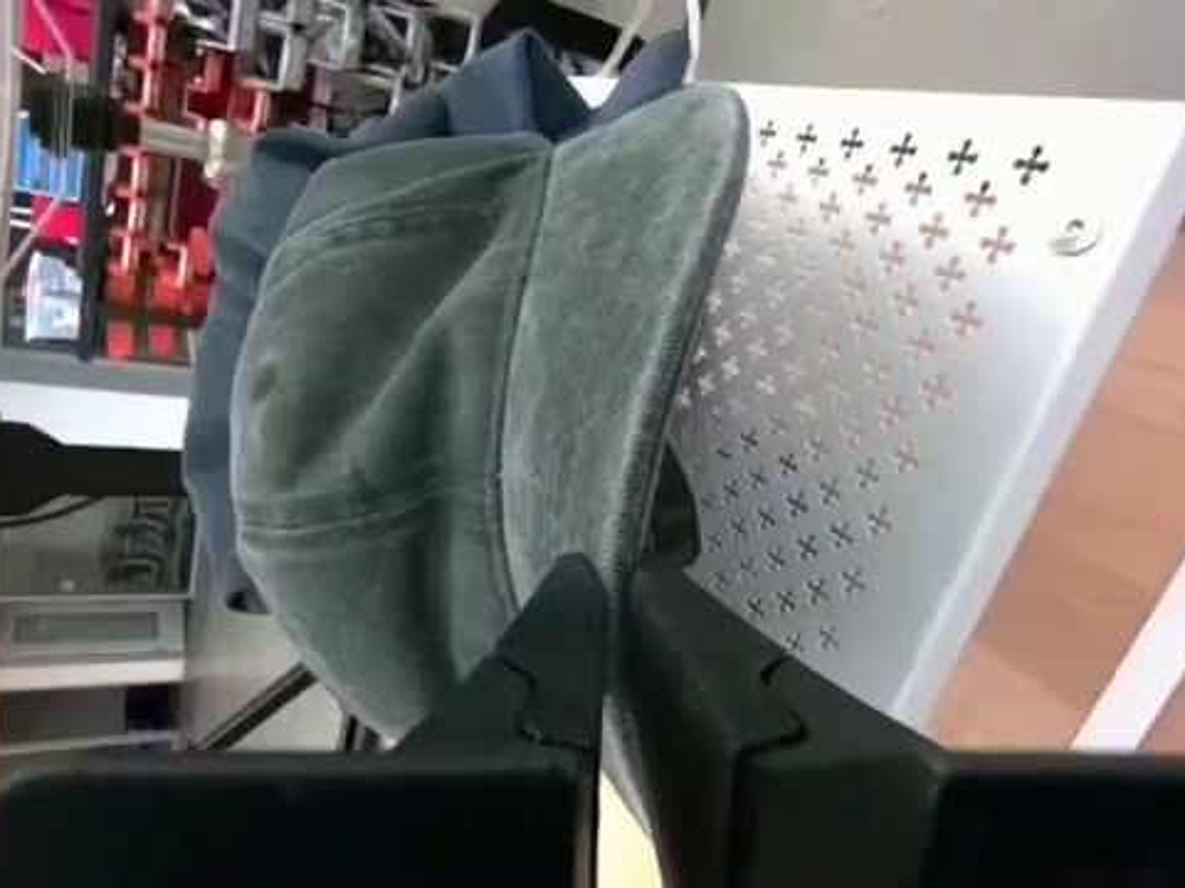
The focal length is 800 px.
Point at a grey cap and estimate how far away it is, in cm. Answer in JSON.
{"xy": [554, 353], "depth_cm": 13.9}
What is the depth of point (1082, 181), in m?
0.15
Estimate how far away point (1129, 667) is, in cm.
25.8
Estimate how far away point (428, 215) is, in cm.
17.7
